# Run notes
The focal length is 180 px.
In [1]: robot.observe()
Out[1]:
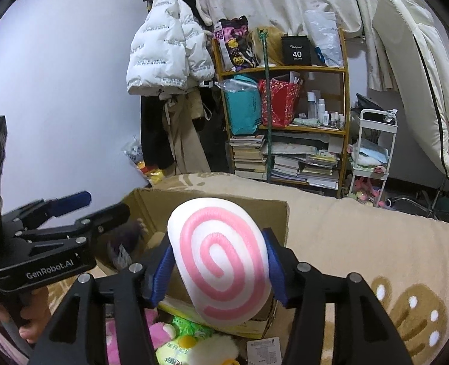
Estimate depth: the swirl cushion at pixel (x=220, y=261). ~3.5 in.
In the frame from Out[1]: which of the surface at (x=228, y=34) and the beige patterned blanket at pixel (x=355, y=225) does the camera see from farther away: The surface at (x=228, y=34).
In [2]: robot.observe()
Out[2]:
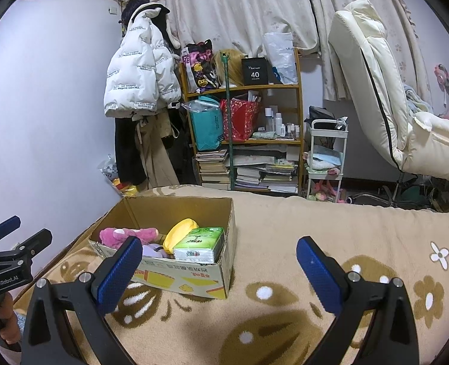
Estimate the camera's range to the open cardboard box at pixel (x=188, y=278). ~9.2 in.
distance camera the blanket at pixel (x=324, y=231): ~14.3 in.
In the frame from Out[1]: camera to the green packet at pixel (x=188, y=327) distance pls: ~6.5 in.
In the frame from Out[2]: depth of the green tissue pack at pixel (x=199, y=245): ~8.5 in.
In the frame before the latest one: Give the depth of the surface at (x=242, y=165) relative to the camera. ~43.9 in.
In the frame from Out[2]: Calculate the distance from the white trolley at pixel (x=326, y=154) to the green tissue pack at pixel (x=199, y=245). ~36.9 in.
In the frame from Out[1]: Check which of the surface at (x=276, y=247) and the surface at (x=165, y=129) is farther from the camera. The surface at (x=165, y=129).
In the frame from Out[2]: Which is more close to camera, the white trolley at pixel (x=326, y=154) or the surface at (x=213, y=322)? The surface at (x=213, y=322).
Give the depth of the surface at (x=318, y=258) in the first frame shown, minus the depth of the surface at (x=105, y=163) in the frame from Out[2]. -31.8 in.
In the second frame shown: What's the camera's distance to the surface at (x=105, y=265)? ~2.7 in.
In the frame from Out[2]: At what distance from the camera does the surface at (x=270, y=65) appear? ~34.1 in.
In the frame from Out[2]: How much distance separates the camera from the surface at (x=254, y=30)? ~32.3 in.
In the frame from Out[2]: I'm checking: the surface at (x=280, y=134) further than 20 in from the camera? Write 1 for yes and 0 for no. 1
